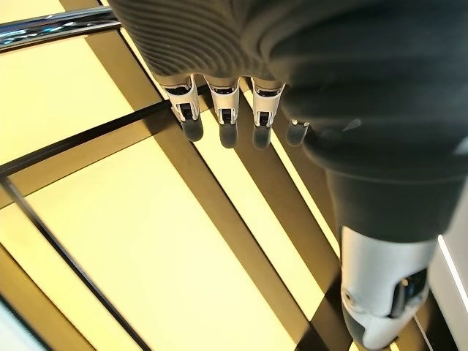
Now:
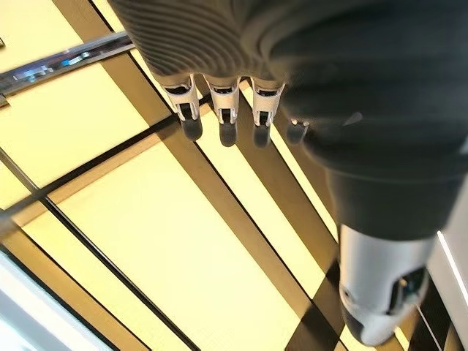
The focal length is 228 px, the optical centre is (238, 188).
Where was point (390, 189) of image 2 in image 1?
on the gripper
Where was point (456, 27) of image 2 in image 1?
on the gripper
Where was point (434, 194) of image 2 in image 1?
on the gripper
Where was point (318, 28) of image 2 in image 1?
on the gripper
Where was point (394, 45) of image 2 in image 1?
on the gripper
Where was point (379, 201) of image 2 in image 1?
on the gripper
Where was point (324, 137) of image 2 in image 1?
on the gripper
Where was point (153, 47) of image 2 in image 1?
on the gripper
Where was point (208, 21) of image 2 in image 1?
on the gripper
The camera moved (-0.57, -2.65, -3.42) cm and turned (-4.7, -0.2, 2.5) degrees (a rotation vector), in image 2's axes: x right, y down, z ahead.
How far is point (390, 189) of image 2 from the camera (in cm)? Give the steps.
In image 1: it moves with the camera, so can't triangulate
Depth by eye ≈ 5.8 cm
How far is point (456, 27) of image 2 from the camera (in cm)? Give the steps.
In image 1: it moves with the camera, so can't triangulate
Depth by eye ≈ 3.8 cm
